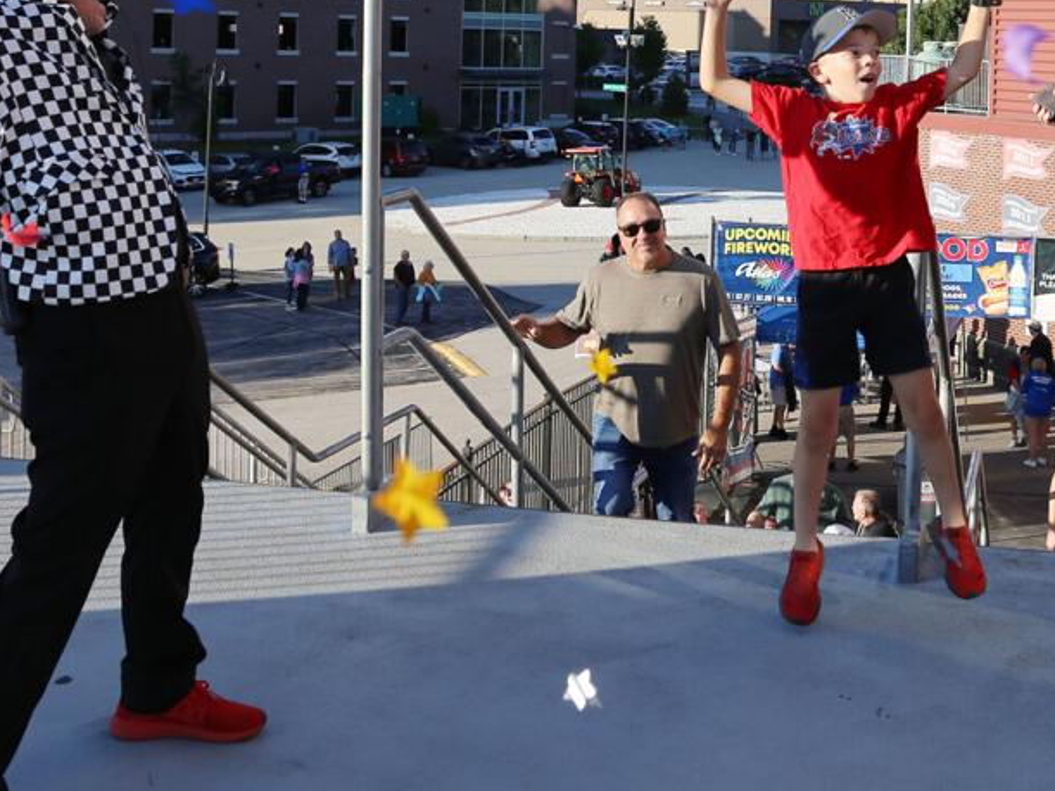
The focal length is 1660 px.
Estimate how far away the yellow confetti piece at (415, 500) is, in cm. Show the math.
Edges: (406, 459), (406, 541)
Actual span ≈ 24.7 cm
Apparent span = 541 - 459 = 82 px
Depth = focal length · actual span / apparent span = 1660 · 24.7 / 82 = 500.0 cm
